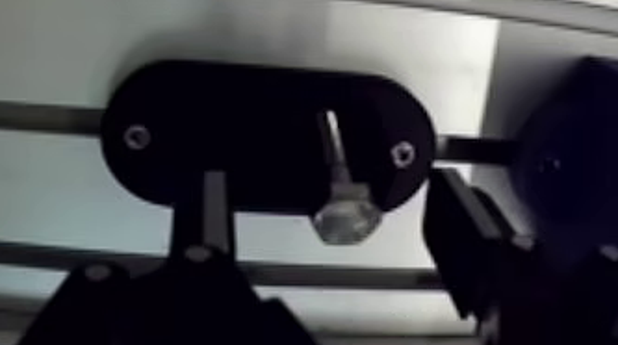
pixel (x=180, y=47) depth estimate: 210 mm.
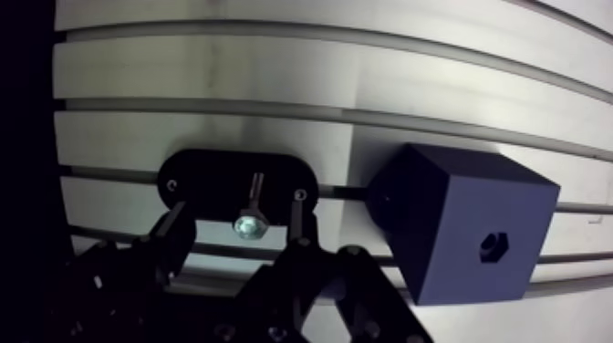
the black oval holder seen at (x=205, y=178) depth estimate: 213 mm.
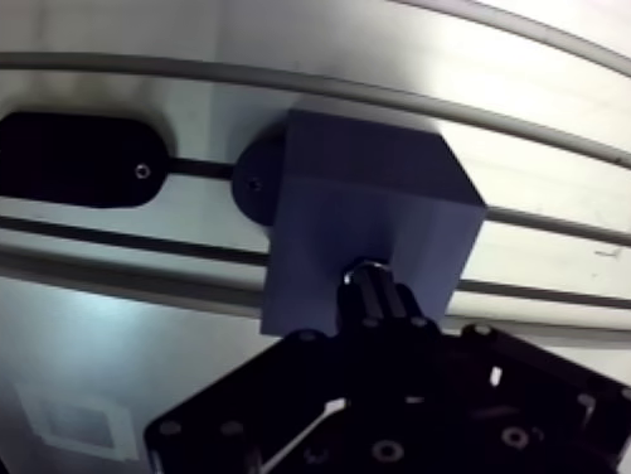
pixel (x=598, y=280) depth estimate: 279 mm.
